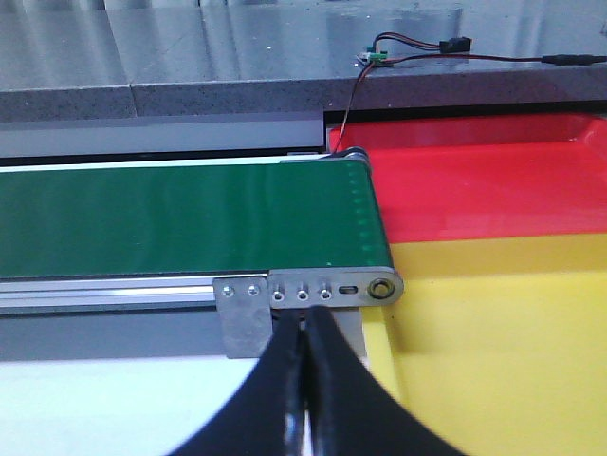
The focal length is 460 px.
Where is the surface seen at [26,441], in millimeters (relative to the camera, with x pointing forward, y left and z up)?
(280, 168, -134)

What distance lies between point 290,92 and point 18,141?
0.36 m

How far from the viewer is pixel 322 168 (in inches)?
15.76

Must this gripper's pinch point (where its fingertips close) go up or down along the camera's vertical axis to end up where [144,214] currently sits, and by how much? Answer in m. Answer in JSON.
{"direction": "up", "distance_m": 0.035}

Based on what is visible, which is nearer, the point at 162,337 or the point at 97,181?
the point at 162,337

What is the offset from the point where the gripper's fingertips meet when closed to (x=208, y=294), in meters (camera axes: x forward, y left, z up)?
(0.178, 0.063, -0.016)

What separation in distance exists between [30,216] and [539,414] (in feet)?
1.23

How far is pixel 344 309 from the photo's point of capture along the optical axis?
12.78 inches

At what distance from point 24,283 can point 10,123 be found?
0.38m

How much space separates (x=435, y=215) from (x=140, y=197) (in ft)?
0.90

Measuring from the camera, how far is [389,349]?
0.945ft

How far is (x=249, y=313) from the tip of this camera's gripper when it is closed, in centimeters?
19.0

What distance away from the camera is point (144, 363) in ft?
1.07

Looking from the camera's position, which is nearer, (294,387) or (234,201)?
(294,387)

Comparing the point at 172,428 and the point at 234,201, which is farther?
the point at 234,201

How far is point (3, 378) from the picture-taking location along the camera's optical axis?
0.32 metres

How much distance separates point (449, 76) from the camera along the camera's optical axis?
530mm

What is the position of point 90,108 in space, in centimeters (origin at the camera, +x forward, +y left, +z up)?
(56.5, 26.1, 13.2)

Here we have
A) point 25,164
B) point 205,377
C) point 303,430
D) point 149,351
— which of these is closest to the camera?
point 303,430

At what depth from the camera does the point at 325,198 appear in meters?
0.36

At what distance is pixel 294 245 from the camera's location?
308 millimetres

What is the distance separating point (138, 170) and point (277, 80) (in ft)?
0.69

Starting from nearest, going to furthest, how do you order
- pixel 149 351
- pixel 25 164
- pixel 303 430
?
pixel 303 430
pixel 149 351
pixel 25 164

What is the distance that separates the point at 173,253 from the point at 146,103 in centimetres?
31.4

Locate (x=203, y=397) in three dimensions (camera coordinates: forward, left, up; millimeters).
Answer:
(300, 66, -115)

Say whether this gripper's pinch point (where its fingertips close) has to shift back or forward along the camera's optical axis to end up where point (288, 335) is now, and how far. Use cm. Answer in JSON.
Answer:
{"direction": "back", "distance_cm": 2.1}

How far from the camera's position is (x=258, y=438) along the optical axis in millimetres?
64
